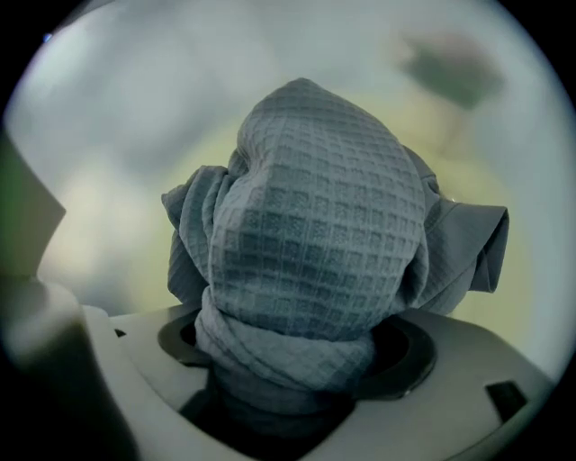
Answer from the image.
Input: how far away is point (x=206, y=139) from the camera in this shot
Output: 36.9cm
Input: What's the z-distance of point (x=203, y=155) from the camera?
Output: 37.3cm
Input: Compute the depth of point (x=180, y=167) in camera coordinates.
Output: 37.3cm
